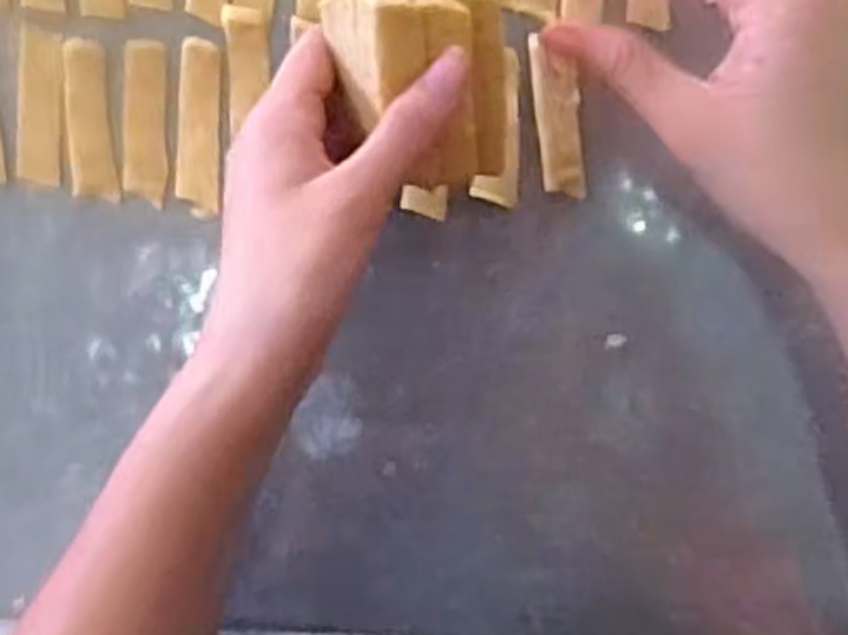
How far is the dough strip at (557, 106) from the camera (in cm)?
40.7
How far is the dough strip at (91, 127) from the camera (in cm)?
41.8
